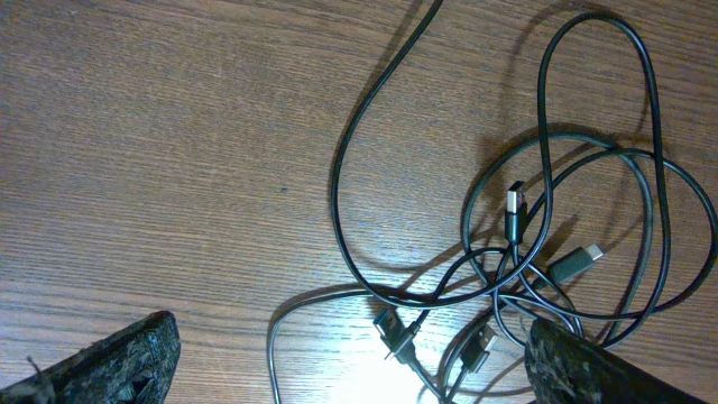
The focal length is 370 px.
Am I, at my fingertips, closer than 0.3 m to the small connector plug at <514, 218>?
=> yes
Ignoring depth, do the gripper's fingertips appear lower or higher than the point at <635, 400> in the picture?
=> higher
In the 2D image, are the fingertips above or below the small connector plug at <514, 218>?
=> below
